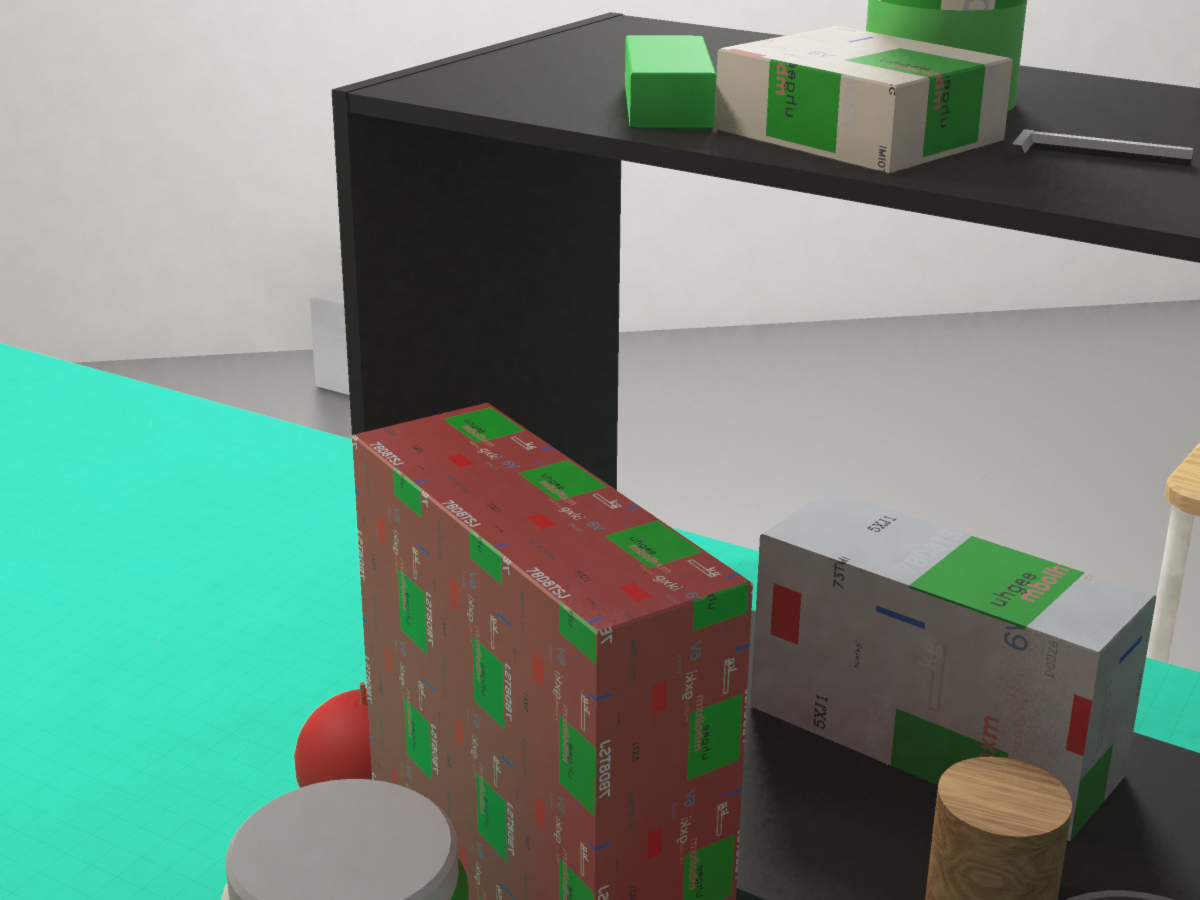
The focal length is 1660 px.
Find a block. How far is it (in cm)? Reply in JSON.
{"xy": [669, 82], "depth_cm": 60.3}
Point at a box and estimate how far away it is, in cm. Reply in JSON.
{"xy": [863, 97], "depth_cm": 55.4}
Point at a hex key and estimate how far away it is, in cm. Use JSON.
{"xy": [1099, 148], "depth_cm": 57.8}
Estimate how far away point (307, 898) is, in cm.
50.6
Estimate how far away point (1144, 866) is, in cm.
71.0
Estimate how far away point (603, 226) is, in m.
0.847
